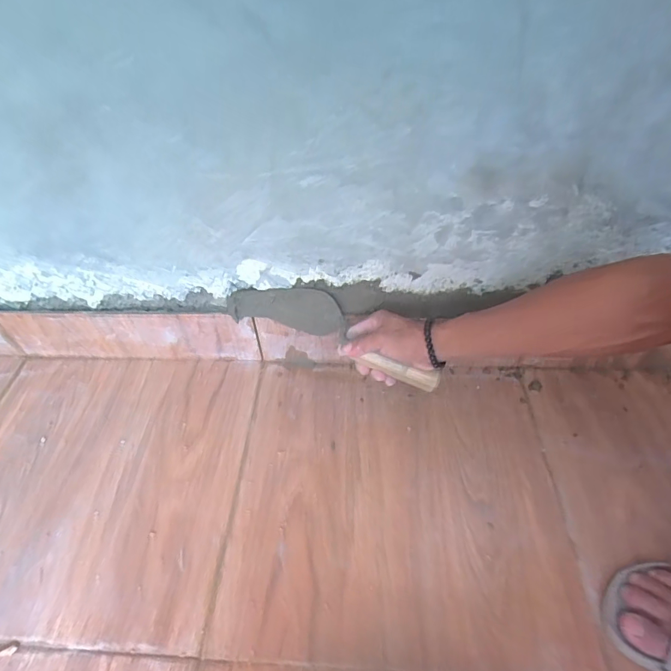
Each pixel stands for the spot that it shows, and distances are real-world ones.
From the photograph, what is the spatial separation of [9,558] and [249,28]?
608 millimetres

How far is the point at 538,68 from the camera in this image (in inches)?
14.65

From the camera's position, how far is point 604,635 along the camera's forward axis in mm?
420

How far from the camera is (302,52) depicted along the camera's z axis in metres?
0.37

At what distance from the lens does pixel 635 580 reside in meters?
0.44

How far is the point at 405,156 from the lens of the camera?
424mm

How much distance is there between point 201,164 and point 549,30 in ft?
1.12

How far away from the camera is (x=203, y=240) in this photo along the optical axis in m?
0.52

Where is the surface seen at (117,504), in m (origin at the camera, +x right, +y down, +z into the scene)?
(-0.270, 0.210, 0.524)

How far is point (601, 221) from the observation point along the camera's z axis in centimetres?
46.7

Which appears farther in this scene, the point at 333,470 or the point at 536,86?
the point at 333,470

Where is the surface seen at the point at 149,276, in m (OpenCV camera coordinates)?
(-0.245, -0.077, 0.558)

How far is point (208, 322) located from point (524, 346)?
0.42 m

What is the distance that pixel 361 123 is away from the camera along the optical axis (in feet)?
1.34

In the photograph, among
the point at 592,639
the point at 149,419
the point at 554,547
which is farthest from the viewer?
the point at 149,419

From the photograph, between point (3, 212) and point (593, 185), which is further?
point (3, 212)

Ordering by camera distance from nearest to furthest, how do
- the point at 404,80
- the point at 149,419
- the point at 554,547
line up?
1. the point at 404,80
2. the point at 554,547
3. the point at 149,419

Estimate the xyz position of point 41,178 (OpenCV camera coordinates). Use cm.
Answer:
(-32.0, -17.1, 46.0)

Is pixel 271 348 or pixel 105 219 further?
pixel 271 348

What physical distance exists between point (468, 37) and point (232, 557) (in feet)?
1.86

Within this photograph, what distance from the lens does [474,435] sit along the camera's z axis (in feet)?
1.90

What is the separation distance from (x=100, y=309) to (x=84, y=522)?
0.947 feet

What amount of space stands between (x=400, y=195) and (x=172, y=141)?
242mm
